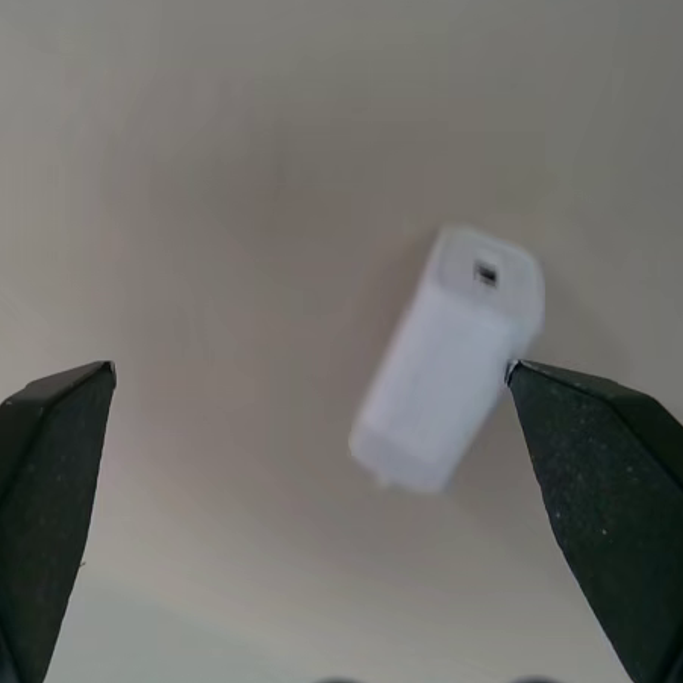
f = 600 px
Q1. What's the depth to the white charger?
(a) 22 centimetres (b) 11 centimetres (c) 6 centimetres
A1. b

Q2. how long is the white charger actually, not in the image
(a) 9 centimetres (b) 2 centimetres (c) 6 centimetres (d) 3 centimetres
A2. c

Q3. Tell me how wide the white charger is.
(a) 4 centimetres (b) 2 centimetres (c) 1 centimetre
A3. b

